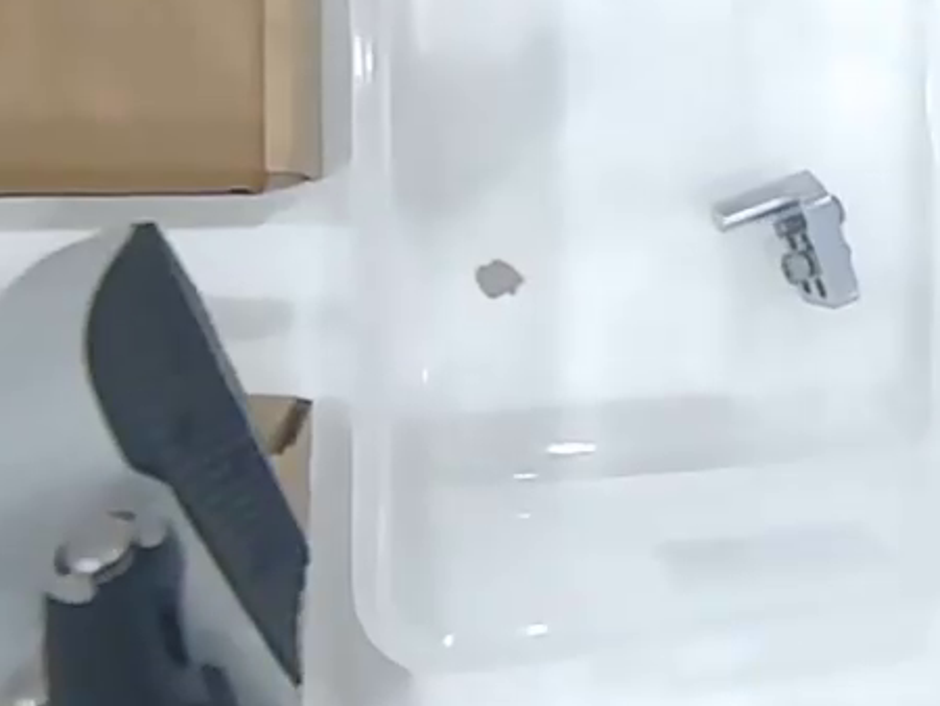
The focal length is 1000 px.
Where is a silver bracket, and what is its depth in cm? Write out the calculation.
Position in the image: (803, 207)
Edges: (751, 190), (856, 276)
Span in the image = √((856 − 751)² + (276 − 190)²) = 136 px
Actual span ≈ 4.5 cm
Depth = focal length × actual span / span in the image = 1000 × 4.5 / 136 = 33.1 cm
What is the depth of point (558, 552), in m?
0.318
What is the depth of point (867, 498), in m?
0.340
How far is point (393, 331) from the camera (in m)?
0.304
